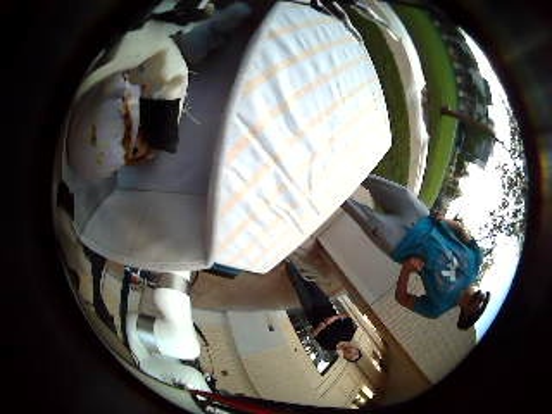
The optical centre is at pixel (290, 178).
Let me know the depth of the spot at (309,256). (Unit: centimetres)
204.6 cm.

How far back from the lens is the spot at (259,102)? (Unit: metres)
0.194 m.

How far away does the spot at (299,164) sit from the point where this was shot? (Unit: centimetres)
28.7 cm.

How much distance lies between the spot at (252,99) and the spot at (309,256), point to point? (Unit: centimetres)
228.6 cm.

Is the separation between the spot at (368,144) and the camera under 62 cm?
Yes.

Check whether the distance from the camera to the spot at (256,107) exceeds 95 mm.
Yes.

